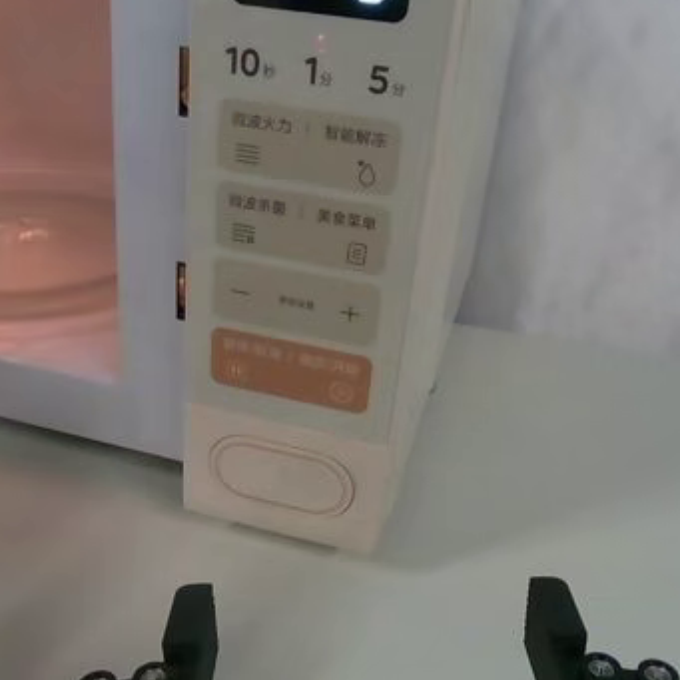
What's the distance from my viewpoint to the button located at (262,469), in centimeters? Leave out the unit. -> 29.8
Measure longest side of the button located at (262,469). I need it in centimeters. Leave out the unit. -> 5.5
